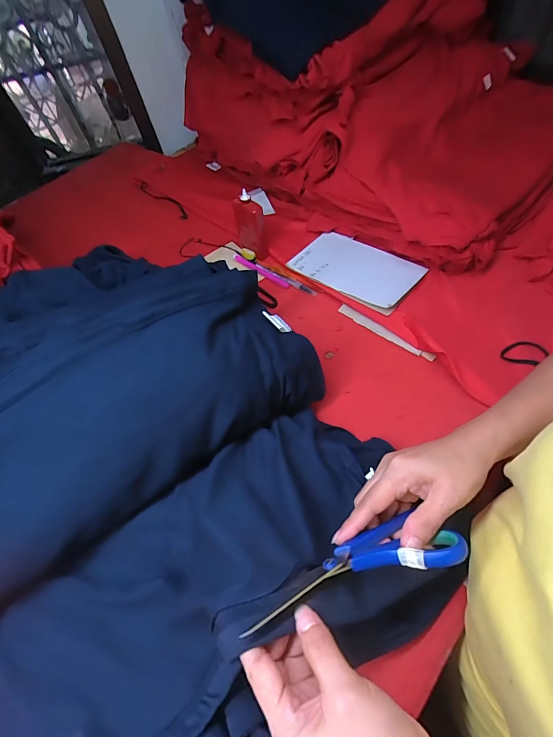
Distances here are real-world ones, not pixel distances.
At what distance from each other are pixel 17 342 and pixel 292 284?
0.395m

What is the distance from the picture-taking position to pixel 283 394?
402 millimetres

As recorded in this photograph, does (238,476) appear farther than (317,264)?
No

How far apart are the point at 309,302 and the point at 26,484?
0.439 metres

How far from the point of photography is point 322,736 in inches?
7.35

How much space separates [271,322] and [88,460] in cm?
24.3

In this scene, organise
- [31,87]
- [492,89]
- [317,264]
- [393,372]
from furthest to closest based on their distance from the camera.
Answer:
[31,87], [492,89], [317,264], [393,372]

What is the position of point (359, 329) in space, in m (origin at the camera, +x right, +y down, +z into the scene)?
(0.126, -0.060, 0.531)

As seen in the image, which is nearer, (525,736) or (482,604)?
(525,736)

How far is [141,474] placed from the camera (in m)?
0.351

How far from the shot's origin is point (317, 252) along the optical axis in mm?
619

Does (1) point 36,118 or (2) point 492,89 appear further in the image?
(1) point 36,118

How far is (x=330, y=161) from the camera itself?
622 millimetres

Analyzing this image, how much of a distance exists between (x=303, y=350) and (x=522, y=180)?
0.541 meters

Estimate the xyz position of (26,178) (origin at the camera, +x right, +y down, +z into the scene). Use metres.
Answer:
(-0.759, -0.577, 1.056)

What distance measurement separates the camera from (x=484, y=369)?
18.04 inches

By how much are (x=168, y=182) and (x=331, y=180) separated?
41.4 cm

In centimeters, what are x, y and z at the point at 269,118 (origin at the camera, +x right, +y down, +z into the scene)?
(-1.2, -46.1, 64.3)

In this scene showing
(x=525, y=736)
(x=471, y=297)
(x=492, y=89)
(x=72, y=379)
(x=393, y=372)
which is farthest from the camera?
(x=492, y=89)

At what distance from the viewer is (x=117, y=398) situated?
335 mm

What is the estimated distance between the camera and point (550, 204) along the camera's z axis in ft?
1.872

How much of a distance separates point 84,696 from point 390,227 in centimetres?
69.6

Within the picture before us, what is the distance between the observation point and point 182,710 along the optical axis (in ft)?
0.978
